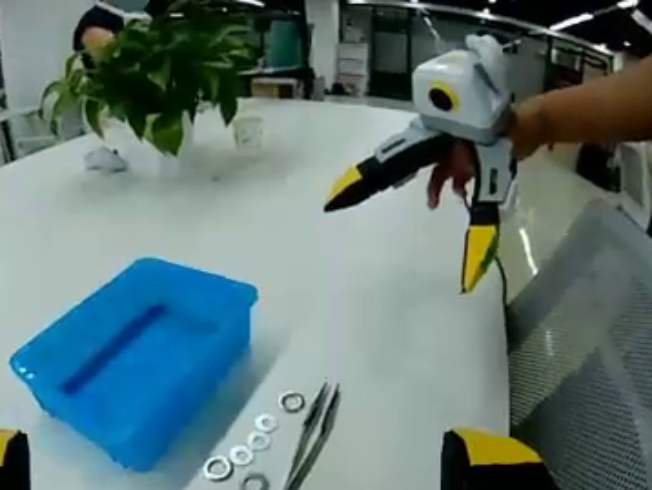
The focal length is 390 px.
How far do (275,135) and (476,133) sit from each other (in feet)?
2.655

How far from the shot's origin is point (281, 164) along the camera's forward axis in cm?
77.2

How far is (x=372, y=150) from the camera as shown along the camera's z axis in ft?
3.078

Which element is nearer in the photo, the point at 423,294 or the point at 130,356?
the point at 130,356

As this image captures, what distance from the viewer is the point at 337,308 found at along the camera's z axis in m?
0.373

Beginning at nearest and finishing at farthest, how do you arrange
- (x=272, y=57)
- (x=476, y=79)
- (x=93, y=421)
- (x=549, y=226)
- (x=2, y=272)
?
(x=93, y=421) → (x=476, y=79) → (x=2, y=272) → (x=272, y=57) → (x=549, y=226)

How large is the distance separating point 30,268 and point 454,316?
1.640 ft

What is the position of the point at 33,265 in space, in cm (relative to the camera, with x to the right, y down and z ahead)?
(-36.5, 2.2, 38.3)

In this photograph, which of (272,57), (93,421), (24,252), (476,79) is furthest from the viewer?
(272,57)

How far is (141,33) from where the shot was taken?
562 mm

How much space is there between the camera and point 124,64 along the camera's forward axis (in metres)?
0.522

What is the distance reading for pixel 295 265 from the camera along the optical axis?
439mm

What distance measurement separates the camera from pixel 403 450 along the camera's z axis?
0.237 m

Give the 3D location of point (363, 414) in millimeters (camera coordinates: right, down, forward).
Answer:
(32, 122, 264)

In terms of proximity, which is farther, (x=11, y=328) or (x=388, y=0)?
(x=388, y=0)

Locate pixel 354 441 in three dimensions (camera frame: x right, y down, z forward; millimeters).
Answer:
(25, 134, 241)

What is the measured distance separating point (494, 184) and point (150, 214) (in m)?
0.466

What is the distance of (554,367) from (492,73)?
29.6cm

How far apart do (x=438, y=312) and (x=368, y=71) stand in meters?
6.327

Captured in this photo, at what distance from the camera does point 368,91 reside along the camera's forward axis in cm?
606.2

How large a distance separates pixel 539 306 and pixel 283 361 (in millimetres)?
276

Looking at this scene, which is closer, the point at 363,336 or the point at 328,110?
the point at 363,336

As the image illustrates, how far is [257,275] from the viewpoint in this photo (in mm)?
412
